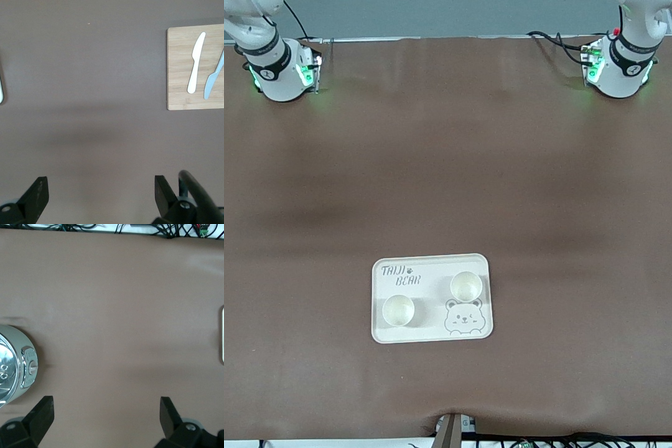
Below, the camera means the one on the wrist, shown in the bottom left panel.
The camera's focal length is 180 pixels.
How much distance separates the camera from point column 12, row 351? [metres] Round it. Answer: Its depth is about 0.48 m.
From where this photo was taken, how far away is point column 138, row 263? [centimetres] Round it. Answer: Around 62 cm.
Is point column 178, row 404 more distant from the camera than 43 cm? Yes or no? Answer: Yes
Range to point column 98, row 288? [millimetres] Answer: I'd estimate 615 mm.
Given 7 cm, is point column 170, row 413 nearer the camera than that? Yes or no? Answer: No
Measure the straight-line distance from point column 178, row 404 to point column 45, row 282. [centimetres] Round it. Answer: Around 63 cm, point to point.
